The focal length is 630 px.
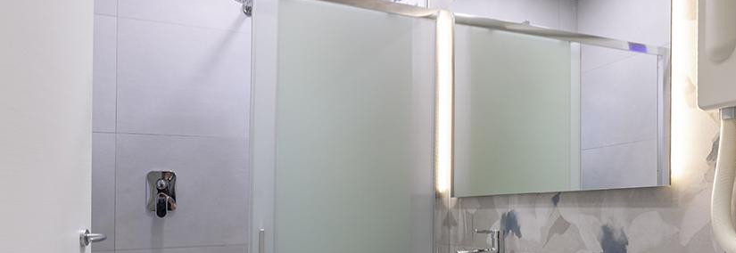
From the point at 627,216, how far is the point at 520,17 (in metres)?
0.84

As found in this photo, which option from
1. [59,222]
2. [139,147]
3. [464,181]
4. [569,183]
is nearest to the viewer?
[59,222]

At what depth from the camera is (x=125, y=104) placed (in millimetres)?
2842

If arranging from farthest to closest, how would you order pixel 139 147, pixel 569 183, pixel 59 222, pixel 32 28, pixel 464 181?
pixel 139 147 > pixel 464 181 > pixel 569 183 > pixel 59 222 > pixel 32 28

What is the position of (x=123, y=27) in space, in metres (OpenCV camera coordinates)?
(-0.98, -0.40, 2.86)

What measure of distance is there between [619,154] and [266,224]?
1.22 meters

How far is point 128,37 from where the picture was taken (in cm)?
286

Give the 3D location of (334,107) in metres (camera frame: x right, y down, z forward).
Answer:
(-0.10, -0.06, 2.28)

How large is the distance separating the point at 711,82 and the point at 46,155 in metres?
1.22

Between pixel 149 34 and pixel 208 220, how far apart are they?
2.72 ft

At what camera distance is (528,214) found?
1811 mm

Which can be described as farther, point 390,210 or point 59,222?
point 390,210

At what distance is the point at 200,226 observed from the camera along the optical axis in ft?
9.54

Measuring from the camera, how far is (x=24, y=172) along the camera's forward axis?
1089 mm

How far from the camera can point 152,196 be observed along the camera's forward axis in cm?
284

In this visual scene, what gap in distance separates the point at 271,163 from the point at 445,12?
0.90 m

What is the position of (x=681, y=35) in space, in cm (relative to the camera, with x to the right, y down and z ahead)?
(68, -20, 127)

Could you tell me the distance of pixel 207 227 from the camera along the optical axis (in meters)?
2.92

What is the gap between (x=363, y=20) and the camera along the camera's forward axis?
7.71ft

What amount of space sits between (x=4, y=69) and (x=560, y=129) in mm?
1279

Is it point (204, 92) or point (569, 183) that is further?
point (204, 92)

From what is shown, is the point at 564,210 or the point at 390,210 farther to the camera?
the point at 390,210

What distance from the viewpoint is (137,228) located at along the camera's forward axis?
111 inches
